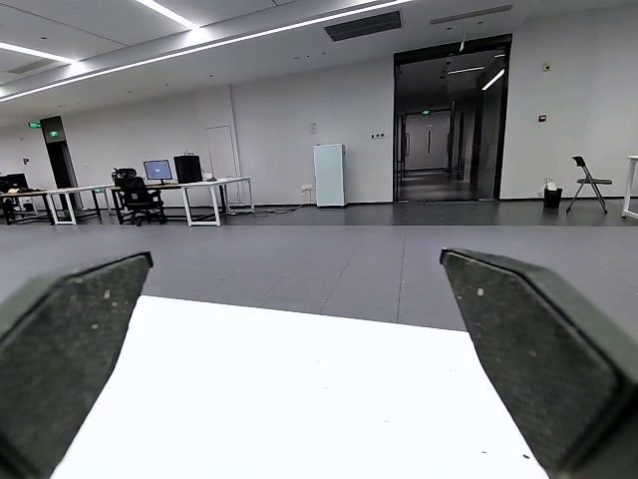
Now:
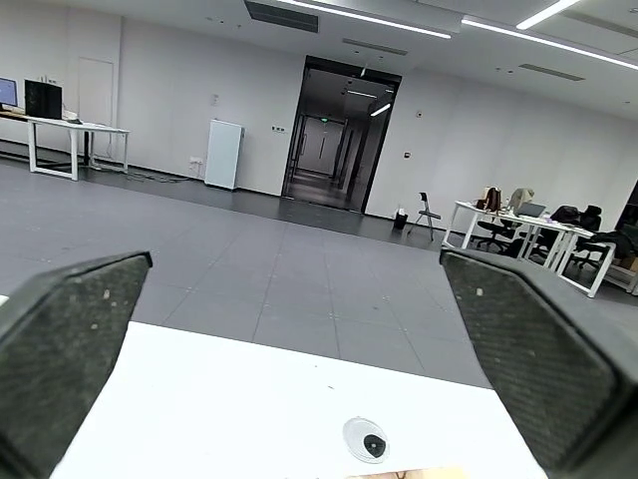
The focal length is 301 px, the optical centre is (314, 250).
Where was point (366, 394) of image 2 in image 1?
hidden
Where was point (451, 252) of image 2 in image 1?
on the gripper
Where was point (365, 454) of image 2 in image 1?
hidden
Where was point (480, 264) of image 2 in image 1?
on the gripper
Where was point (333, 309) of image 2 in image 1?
hidden
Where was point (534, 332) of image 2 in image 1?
on the gripper
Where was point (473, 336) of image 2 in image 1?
on the gripper
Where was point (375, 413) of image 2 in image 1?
hidden
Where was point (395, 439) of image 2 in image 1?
hidden
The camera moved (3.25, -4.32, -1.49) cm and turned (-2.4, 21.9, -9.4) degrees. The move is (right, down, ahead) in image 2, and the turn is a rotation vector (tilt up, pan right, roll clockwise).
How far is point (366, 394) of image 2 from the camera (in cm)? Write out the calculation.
Match in image 1: hidden, so can't triangulate
Estimated depth ≈ 43.9 cm
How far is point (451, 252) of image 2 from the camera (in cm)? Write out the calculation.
Match in image 1: it moves with the camera, so can't triangulate
Estimated depth ≈ 9.2 cm
